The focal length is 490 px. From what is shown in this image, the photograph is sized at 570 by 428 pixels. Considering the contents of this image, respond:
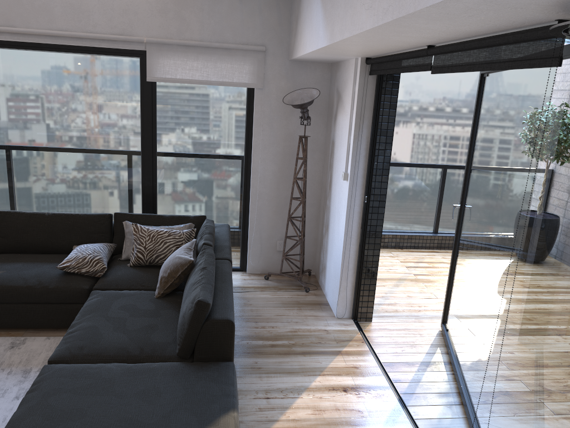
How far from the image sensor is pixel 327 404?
2941 millimetres

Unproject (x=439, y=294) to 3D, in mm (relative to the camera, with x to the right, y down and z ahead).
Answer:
(1503, 709, 4803)

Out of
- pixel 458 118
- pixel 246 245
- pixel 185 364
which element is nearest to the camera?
pixel 185 364

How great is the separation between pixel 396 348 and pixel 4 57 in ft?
13.3

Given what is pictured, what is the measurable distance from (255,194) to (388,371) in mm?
2108

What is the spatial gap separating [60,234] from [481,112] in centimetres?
341

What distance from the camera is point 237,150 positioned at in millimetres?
4689

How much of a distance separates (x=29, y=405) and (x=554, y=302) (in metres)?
2.26

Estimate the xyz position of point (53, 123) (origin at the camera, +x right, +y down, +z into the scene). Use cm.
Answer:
(-207, -87, 443)

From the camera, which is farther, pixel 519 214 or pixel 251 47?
pixel 251 47

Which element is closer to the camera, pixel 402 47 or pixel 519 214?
pixel 519 214

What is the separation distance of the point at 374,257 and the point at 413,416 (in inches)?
53.4

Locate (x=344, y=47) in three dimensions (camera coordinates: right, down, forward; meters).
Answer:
(0.34, -1.01, 2.86)

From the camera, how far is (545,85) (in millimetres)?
2227

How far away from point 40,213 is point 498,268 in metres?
3.52

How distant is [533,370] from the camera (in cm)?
202

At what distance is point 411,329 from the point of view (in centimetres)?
405

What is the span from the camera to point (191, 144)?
4.62 metres

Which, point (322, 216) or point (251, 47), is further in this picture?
point (322, 216)

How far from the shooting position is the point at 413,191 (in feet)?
20.0

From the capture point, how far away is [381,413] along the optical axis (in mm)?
2885

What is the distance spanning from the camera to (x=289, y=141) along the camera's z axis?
4642 millimetres

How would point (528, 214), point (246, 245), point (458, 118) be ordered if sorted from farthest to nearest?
1. point (458, 118)
2. point (246, 245)
3. point (528, 214)
